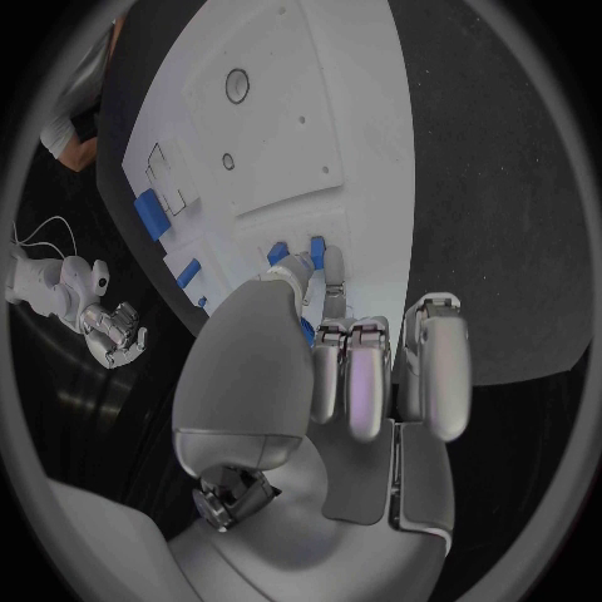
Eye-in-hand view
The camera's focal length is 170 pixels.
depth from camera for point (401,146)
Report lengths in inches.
3.1

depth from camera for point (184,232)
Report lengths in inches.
8.0

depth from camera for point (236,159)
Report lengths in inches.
4.4

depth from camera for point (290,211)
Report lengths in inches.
5.4

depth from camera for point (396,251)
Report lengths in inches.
4.9

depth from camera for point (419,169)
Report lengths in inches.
3.4

